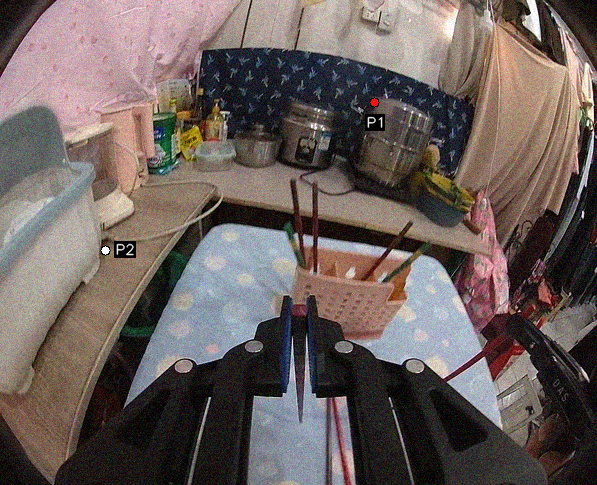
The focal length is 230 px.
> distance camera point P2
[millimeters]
339 mm.
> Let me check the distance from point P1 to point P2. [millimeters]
923 mm.
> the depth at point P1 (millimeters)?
695 mm.
